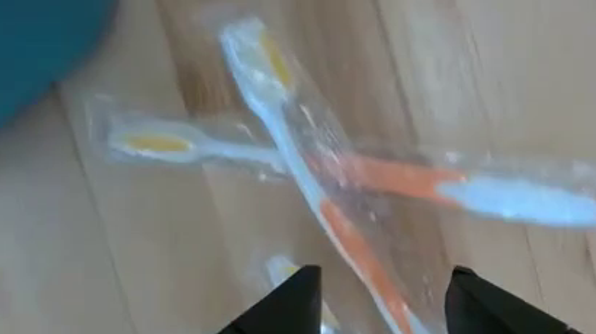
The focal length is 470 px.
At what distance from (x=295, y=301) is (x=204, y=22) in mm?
128

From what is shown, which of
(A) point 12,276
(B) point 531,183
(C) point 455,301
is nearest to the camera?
(C) point 455,301

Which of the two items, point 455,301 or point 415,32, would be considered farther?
point 415,32

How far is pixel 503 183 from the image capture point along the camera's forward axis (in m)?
0.17

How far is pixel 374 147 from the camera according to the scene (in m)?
0.17

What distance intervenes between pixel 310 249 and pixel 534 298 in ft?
0.28

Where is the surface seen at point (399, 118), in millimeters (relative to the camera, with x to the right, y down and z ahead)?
(37, -18, 173)

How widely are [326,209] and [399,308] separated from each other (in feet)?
0.15

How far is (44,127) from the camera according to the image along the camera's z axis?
0.19 metres

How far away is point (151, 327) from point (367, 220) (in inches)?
3.63

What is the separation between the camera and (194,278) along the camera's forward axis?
181mm

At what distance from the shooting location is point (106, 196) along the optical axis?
18.5 centimetres

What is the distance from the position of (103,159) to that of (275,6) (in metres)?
0.09

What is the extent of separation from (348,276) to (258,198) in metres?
0.04

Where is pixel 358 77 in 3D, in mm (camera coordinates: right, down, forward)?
(22, -32, 175)

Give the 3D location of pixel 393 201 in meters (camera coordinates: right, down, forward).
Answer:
(0.035, 0.013, 0.173)

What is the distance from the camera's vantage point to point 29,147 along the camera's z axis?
0.19m

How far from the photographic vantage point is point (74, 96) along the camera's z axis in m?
0.19

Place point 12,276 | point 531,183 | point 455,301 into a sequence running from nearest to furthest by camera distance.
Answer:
point 455,301, point 531,183, point 12,276

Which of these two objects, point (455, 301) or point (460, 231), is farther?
point (460, 231)

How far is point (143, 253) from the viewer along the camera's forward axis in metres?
0.18

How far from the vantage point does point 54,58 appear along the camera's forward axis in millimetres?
183
